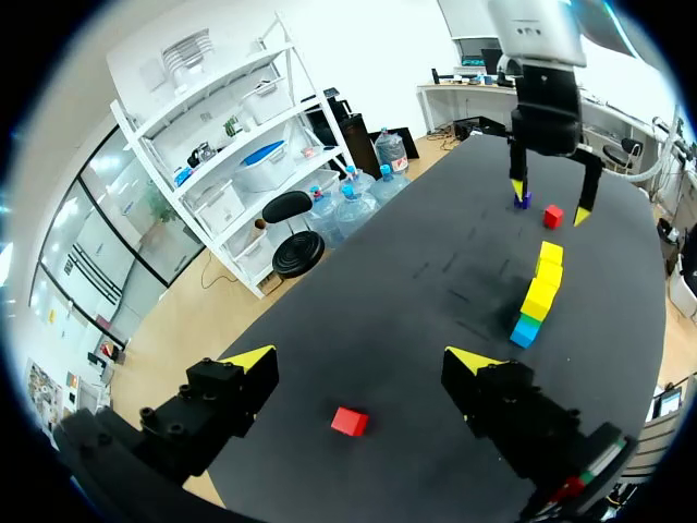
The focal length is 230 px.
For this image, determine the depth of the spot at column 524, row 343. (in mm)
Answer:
Around 220 millimetres.
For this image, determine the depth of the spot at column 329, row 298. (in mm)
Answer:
Around 395 millimetres.
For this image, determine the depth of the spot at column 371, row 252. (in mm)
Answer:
Around 433 millimetres.
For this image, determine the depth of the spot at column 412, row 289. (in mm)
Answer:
Around 350 millimetres.
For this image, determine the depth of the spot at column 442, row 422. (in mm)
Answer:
Around 211 millimetres.
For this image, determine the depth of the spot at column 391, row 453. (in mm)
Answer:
Around 204 millimetres.
